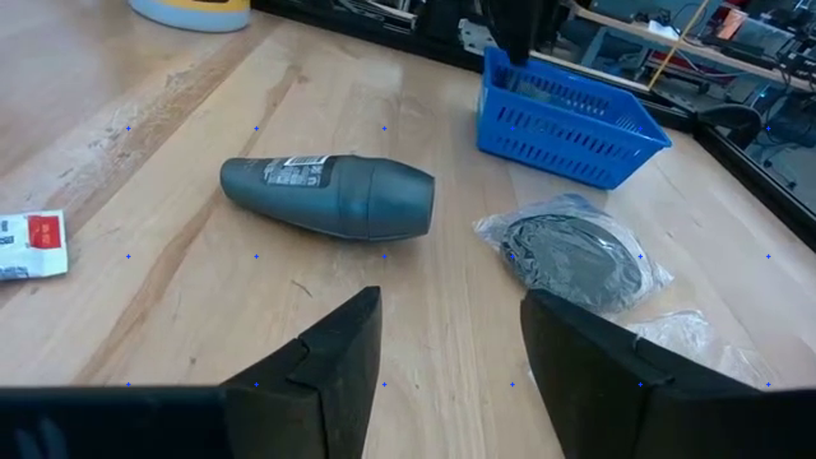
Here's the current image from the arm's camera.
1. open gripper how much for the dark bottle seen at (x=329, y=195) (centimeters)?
3.8
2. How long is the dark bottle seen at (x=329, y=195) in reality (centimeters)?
10.2
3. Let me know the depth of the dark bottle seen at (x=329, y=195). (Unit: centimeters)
19.6
